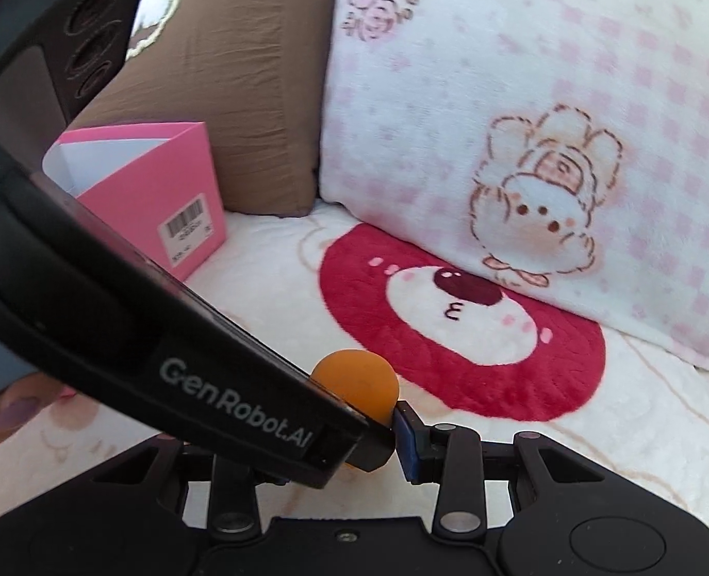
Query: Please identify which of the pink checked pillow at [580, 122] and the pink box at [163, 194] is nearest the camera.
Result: Of the two, the pink checked pillow at [580, 122] and the pink box at [163, 194], the one nearest the camera is the pink checked pillow.
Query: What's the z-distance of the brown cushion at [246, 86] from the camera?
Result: From the lens, the brown cushion at [246, 86] is about 29.0 cm away.
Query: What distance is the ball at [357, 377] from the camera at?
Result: The ball at [357, 377] has a depth from the camera of 14.0 cm.
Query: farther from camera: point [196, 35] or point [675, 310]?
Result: Comparing point [675, 310] and point [196, 35], the more distant object is point [196, 35].
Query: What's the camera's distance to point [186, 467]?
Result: The camera sees point [186, 467] at a depth of 8.2 cm.
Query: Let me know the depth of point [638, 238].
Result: Seen from the camera, point [638, 238] lies at a depth of 21.0 cm.
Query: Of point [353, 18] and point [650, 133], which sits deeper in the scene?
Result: As for point [353, 18] and point [650, 133], the farther away is point [353, 18].
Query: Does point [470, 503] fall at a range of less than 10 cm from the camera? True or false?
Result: true
